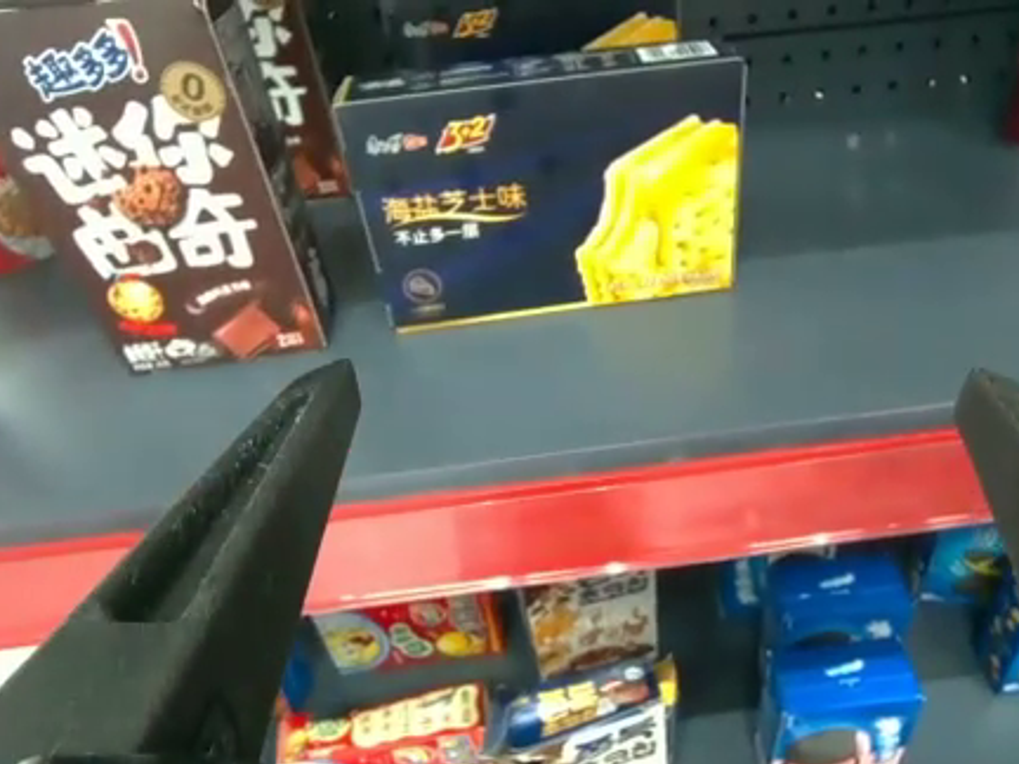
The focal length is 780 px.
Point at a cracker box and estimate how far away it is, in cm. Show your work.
Pixel: (550, 189)
Edges: (359, 207), (741, 160)
Apparent span = √((741 - 359)² + (207 - 160)²) = 385 px
Actual span ≈ 15.7 cm
Distance = focal length · actual span / apparent span = 780 · 15.7 / 385 = 31.8 cm
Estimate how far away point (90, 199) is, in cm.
28.4
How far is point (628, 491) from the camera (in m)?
0.286
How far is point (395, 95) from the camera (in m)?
0.288
